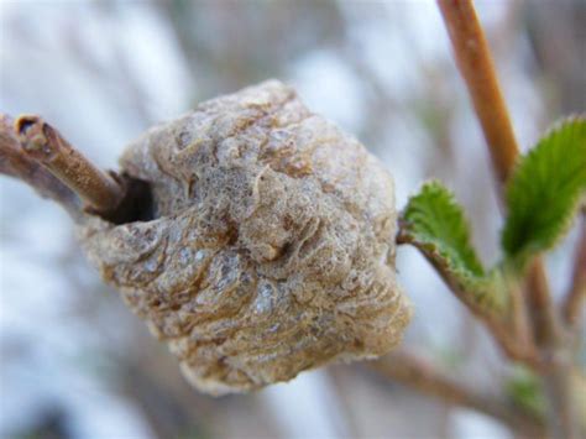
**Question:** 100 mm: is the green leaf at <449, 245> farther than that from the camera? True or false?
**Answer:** false

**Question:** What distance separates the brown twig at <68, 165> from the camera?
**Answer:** roughly 68 mm

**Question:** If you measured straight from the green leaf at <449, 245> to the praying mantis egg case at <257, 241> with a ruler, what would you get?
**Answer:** roughly 19 mm

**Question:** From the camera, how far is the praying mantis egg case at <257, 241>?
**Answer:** roughly 71 mm

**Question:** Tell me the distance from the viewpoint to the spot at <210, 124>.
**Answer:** roughly 74 mm

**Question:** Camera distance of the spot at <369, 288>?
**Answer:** roughly 72 mm

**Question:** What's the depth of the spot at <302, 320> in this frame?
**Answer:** roughly 73 mm

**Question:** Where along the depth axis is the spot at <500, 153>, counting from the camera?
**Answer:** roughly 85 mm

